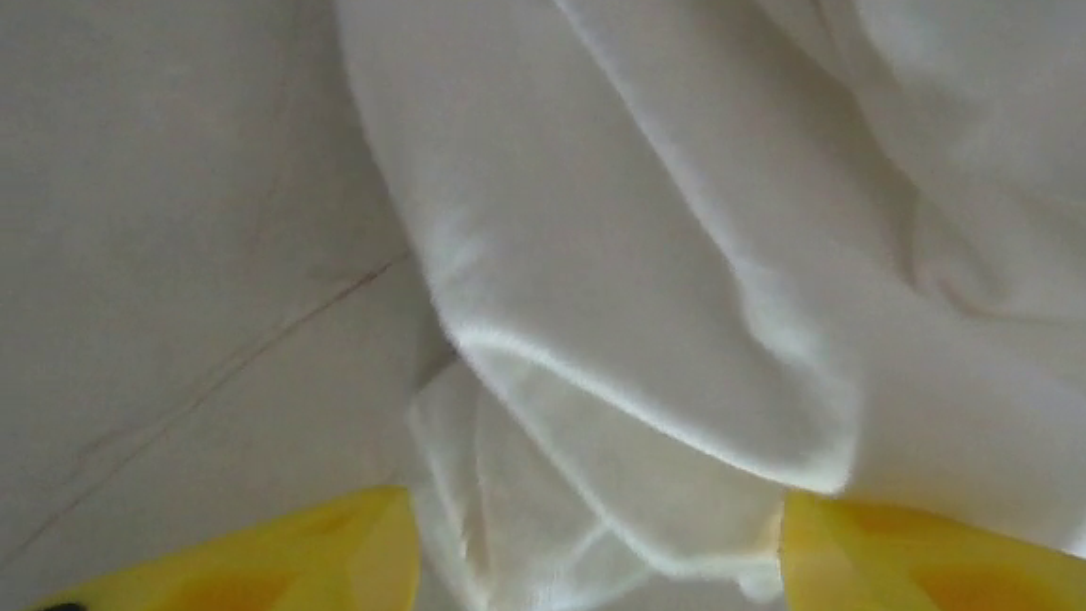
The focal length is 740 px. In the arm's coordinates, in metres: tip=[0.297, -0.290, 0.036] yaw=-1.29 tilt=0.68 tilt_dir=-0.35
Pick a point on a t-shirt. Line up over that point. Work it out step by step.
T-shirt: at (625, 359)
Where the gripper would land: (580, 514)
Error right in the image ≈ -0.001 m
Error up in the image ≈ 0.021 m
Image right, in the arm's axes = (cos(yaw), sin(yaw)) = (cos(-1.29), sin(-1.29)) = (0.277, -0.961)
Image up, in the arm's axes = (-sin(yaw), cos(yaw)) = (0.961, 0.277)
Move = error right × image right + error up × image up = -0.001 × (0.277, -0.961) + 0.021 × (0.961, 0.277) = (0.020, 0.007) m
New position = tip + move = (0.297, -0.290) + (0.020, 0.007) = (0.317, -0.283) m
Length of the move = √(0.020² + 0.007²) = 0.021 m
Lined up already (within 0.02 m)? 0.021 ≥ 0.02, so no
